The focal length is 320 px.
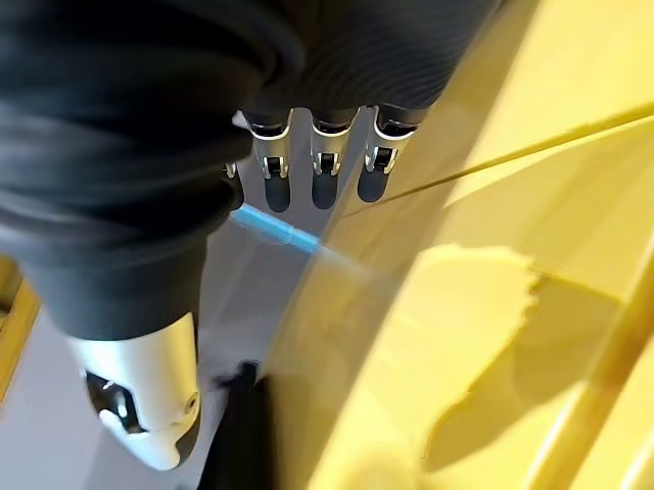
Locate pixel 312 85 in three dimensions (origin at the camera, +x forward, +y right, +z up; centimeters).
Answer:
(7.3, 0.0, 3.9)

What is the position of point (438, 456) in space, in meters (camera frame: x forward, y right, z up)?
(0.117, 0.046, -0.071)

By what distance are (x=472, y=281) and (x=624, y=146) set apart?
0.066m

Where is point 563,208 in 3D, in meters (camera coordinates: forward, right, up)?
(0.112, 0.087, 0.018)

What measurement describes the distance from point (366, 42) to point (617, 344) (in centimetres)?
9.4

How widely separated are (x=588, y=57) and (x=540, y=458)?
15.1 centimetres

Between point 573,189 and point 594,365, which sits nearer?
point 594,365

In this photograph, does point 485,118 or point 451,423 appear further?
point 485,118

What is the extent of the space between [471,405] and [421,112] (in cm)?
10.3

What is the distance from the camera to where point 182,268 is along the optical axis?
0.064 m

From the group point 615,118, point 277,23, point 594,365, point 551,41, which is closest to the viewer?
point 277,23

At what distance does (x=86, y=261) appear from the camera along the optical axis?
55 mm

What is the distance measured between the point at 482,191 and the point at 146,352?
159 mm

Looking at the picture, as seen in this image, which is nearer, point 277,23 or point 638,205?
point 277,23

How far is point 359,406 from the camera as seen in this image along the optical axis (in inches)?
7.14

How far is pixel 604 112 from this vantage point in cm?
11.3

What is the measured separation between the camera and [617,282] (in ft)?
0.282

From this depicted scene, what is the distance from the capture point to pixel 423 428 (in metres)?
0.130

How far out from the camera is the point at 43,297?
2.41 inches

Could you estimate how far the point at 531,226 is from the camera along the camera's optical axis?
12.2 cm

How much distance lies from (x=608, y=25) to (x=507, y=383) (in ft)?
0.481

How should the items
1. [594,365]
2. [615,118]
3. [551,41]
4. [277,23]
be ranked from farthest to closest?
1. [551,41]
2. [615,118]
3. [594,365]
4. [277,23]

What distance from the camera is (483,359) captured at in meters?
0.117
